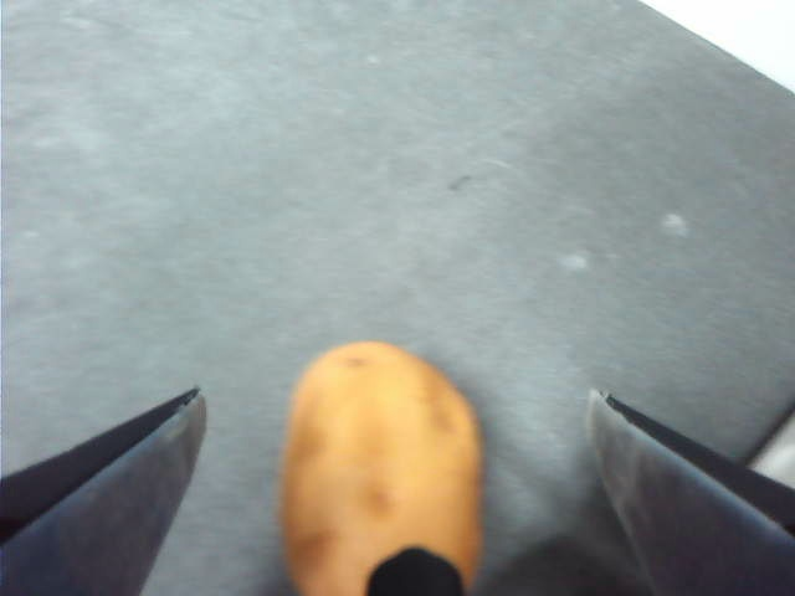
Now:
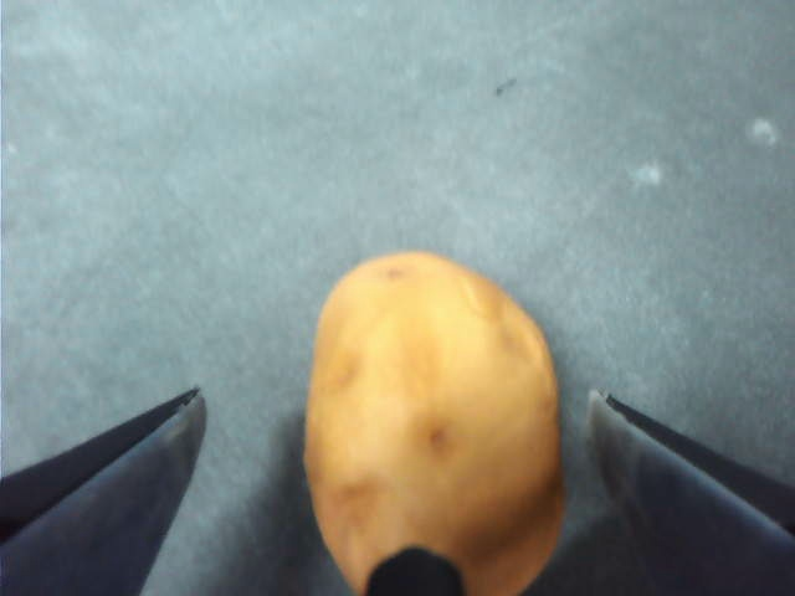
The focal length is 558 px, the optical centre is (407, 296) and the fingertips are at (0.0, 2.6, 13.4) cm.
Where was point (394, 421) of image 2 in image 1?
[350, 486]
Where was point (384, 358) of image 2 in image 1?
[345, 435]
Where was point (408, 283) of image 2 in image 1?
[366, 371]
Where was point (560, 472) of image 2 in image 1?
[480, 520]
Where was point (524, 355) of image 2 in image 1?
[455, 430]
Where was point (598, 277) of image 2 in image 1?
[528, 351]
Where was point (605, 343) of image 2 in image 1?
[532, 408]
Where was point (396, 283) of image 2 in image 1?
[357, 371]
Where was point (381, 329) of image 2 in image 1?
[343, 409]
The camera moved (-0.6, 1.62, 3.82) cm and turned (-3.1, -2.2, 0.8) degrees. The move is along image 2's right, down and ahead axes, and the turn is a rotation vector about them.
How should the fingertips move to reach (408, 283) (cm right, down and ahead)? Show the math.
In image 1: (366, 371)
Lens distortion: small
With the camera's turn undone = (366, 371) rotated by (3.1, 2.2, -0.8) degrees = (389, 341)
Parallax in y = 341 − 283 = 58 px
Pixels from centre = 341 − 296 = 45 px
Depth = (focal length × move down − pixels from centre × move ahead) / parallax = (558 × 1.62 − 45 × 3.82) / 58 = (903.96 − 171.9) / 58 = 732.06 / 58 = 12.6 cm
Right of the camera = (x − centre x) × depth / focal length = (408 − 407) × 12.6 / 558 = 0.0 cm
Down from the camera = (y − centre y) × depth / focal length = (283 − 296) × 12.6 / 558 = -0.3 cm
From the fingertips = (right, down, depth) − fingertips = (0.0, -0.3, 12.6) − (0.0, 2.6, 13.4) = (0.0, -2.9, -0.8) cm
Between the fingers? no
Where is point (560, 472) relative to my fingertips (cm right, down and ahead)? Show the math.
In image 1: (480, 520)
Lens distortion: small
With the camera's turn undone = (480, 520) rotated by (3.1, 2.2, -0.8) degrees = (503, 486)
Parallax in x = 503 − 560 = -57 px
Pixels from centre = 503 − 407 = 96 px
Depth = (focal length × move right − pixels from centre × move ahead) / parallax = (558 × (-0.6) − 96 × 3.82) / (-57) = (-334.8 − 366.72) / (-57) = -701.52 / (-57) = 12.3 cm
Right of the camera = (x − centre x) × depth / focal length = (560 − 407) × 12.3 / 558 = 3.4 cm
Down from the camera = (y − centre y) × depth / focal length = (472 − 296) × 12.3 / 558 = 3.9 cm
From the fingertips = (right, down, depth) − fingertips = (3.4, 3.9, 12.3) − (0.0, 2.6, 13.4) = (3.4, 1.3, -1.1) cm
Between the fingers? maybe
